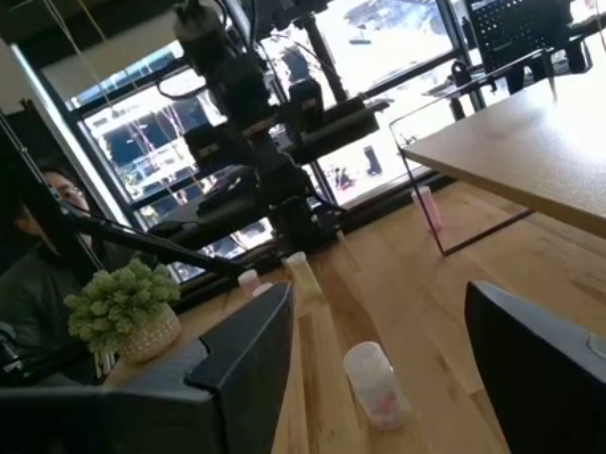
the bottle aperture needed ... 33 millimeters.
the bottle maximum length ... 68 millimeters.
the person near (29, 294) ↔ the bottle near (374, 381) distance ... 1177 millimeters.
